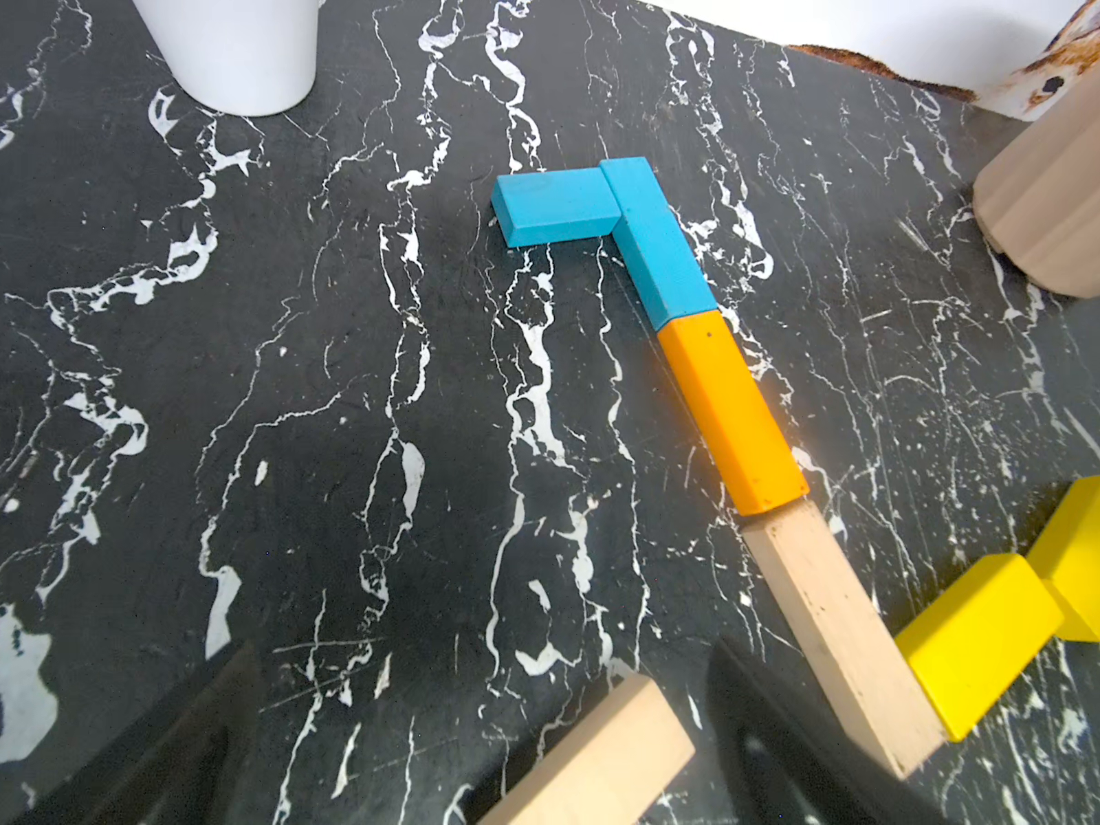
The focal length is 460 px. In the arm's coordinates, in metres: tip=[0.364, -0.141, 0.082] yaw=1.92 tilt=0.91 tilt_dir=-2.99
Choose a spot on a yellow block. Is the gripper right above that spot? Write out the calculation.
Yellow block: pixel (967, 645)
Spot straight below the gripper: (435, 644)
Gap right in the image ≈ 0.209 m
Gap up in the image ≈ -0.004 m
Image right, in the arm's axes = (cos(yaw), sin(yaw)) = (cos(1.92), sin(1.92)) = (-0.342, 0.940)
Image up, in the arm's axes = (-sin(yaw), cos(yaw)) = (-0.940, -0.342)
Move = gap right × image right + gap up × image up = 0.209 × (-0.342, 0.940) + (-0.004) × (-0.940, -0.342) = (-0.068, 0.198) m
Target = tip + move = (0.364, -0.141) + (-0.068, 0.198) = (0.296, 0.057) m
Length of the move = √((-0.068)² + 0.198²) = 0.209 m
Lined up (within 0.02 m)? 0.209 ≥ 0.02, so no
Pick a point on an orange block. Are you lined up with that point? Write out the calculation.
Orange block: pixel (742, 436)
Spot straight below the gripper: (435, 644)
Gap right in the image ≈ 0.127 m
Gap up in the image ≈ 0.073 m
Image right, in the arm's axes = (cos(yaw), sin(yaw)) = (cos(1.92), sin(1.92)) = (-0.342, 0.940)
Image up, in the arm's axes = (-sin(yaw), cos(yaw)) = (-0.940, -0.342)
Move = gap right × image right + gap up × image up = 0.127 × (-0.342, 0.940) + 0.073 × (-0.940, -0.342) = (-0.112, 0.094) m
Target = tip + move = (0.364, -0.141) + (-0.112, 0.094) = (0.252, -0.047) m
Length of the move = √((-0.112)² + 0.094²) = 0.146 m
Lined up (within 0.02 m)? 0.146 ≥ 0.02, so no
